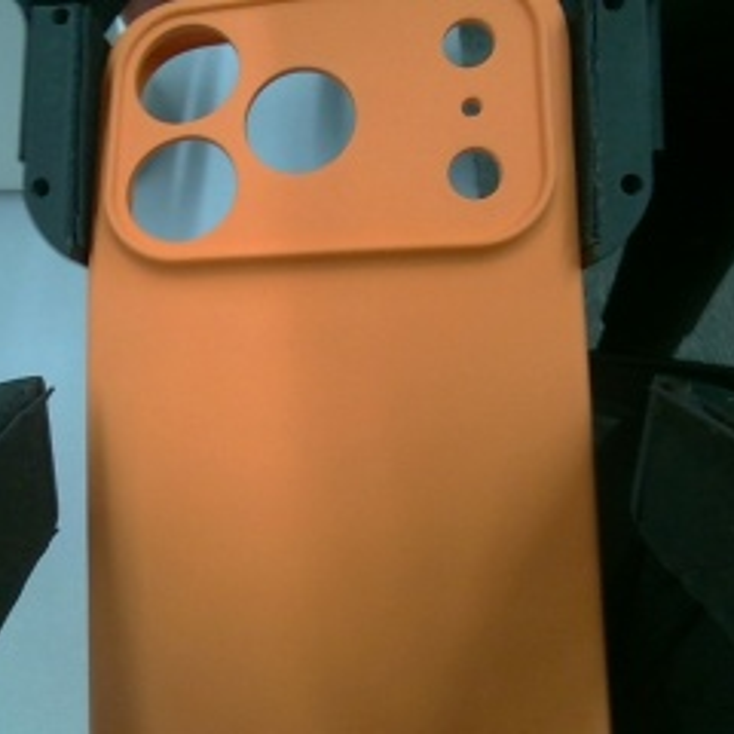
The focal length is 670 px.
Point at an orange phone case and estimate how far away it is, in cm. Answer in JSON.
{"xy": [344, 545], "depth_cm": 8.9}
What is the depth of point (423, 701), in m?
0.09
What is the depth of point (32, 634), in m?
0.19
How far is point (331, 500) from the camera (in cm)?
9.0
